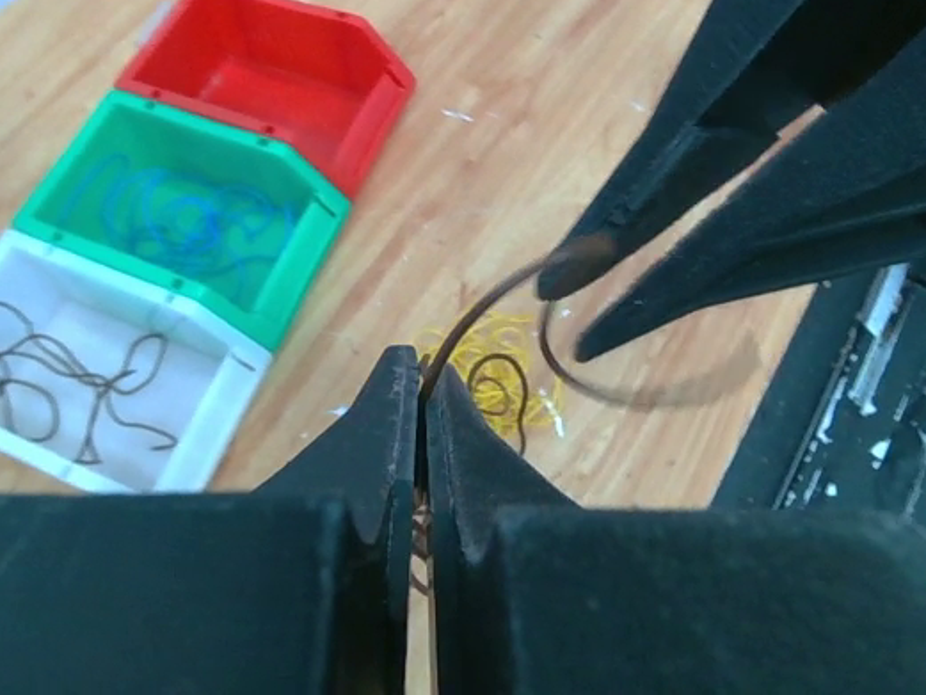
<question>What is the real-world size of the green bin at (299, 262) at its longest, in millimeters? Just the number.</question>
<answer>185</answer>
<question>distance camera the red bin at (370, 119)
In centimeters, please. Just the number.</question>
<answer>55.8</answer>
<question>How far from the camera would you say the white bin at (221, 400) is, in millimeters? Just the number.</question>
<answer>469</answer>
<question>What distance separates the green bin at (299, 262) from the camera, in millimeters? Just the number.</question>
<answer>511</answer>
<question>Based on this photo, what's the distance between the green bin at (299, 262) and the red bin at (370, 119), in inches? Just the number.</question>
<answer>4.8</answer>
